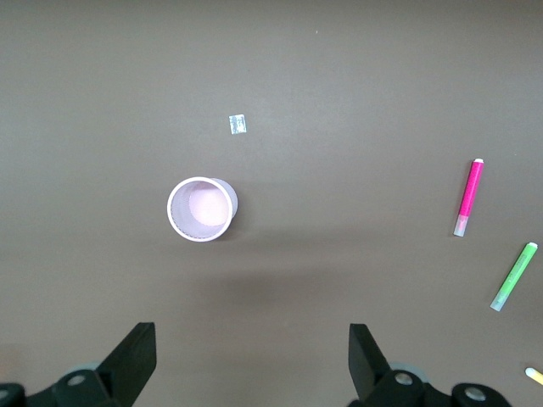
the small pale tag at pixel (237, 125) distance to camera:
20.6 in
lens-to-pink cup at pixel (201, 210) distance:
20.4 in
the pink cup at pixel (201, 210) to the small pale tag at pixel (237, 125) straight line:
5.8 in
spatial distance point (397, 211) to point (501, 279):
8.7 in
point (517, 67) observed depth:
20.1 in
